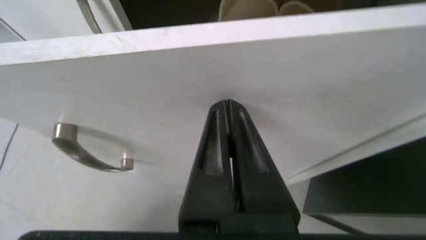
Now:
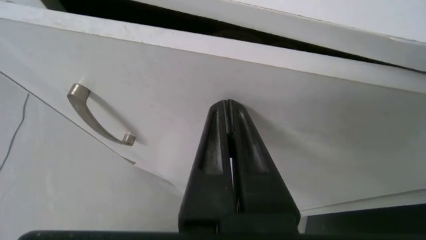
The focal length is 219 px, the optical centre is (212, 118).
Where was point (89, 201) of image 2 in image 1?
[96, 173]
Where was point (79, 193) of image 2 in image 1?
[86, 166]
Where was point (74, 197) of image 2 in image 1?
[81, 170]
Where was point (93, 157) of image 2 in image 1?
hidden
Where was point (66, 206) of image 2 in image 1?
[73, 178]
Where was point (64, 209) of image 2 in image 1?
[71, 180]
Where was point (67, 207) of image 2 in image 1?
[75, 178]
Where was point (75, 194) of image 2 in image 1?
[82, 167]
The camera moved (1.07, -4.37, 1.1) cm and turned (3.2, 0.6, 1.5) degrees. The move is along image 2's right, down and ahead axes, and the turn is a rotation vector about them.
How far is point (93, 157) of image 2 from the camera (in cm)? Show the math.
Same point in image 1: hidden, so can't triangulate
Depth by eye ~ 99.6 cm
